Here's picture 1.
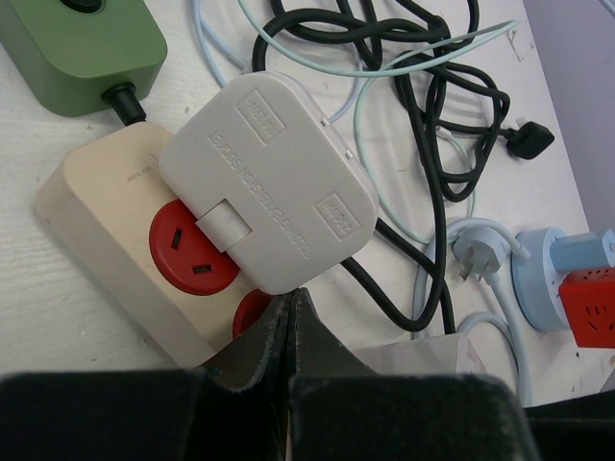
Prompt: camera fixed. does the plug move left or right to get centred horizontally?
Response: left

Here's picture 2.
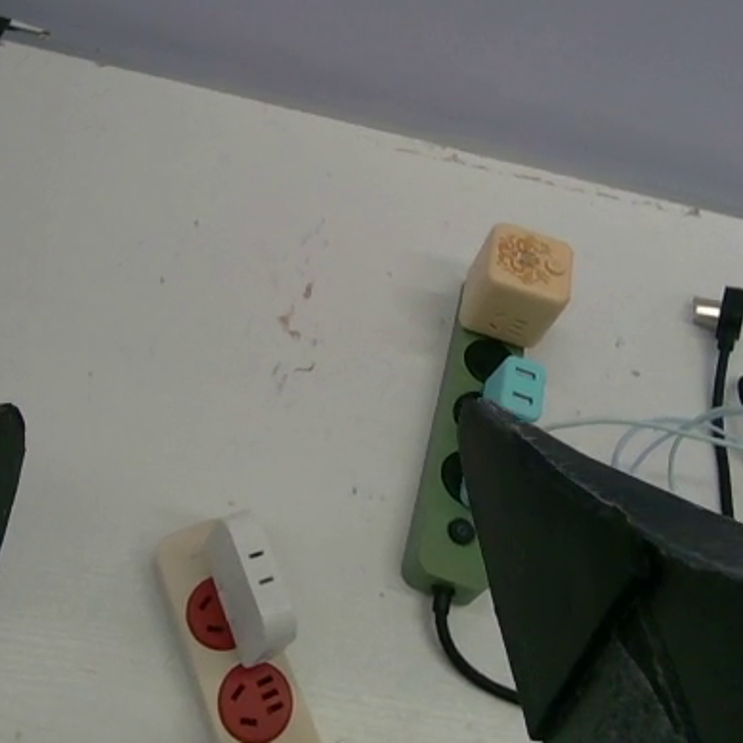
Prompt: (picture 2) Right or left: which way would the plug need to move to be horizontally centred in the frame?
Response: right

